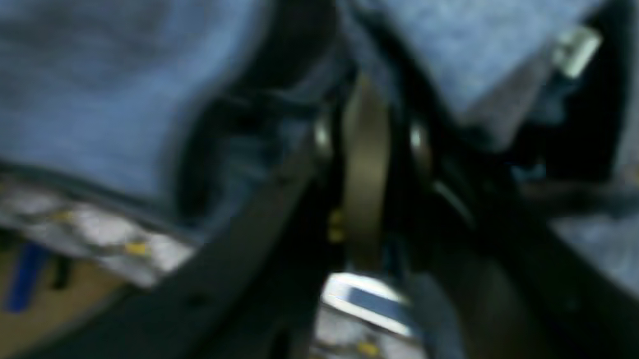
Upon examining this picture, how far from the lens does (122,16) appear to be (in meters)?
0.154

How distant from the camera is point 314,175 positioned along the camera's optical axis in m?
0.089

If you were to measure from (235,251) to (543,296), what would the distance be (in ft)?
0.142

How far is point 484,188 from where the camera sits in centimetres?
7.8

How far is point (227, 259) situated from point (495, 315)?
0.041 meters

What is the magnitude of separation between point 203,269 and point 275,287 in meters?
0.011

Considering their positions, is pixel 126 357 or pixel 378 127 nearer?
pixel 126 357

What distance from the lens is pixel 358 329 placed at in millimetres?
215

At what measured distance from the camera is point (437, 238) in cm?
9.2

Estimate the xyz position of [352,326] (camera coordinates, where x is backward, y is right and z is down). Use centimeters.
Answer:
(-21.6, 1.7, 6.8)

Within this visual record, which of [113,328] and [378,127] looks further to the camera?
[378,127]

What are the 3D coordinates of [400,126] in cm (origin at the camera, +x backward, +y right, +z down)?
(-9.6, 1.8, -1.1)

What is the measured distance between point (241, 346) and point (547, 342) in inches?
1.50

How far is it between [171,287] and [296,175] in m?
0.032

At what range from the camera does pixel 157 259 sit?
22.5 centimetres

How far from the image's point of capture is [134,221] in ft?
0.732

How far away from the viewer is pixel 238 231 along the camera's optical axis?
0.246 ft

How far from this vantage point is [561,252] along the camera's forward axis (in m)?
0.062

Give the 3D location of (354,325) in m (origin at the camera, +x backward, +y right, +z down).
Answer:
(-0.216, 0.017, 0.068)

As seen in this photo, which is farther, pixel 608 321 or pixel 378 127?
pixel 378 127
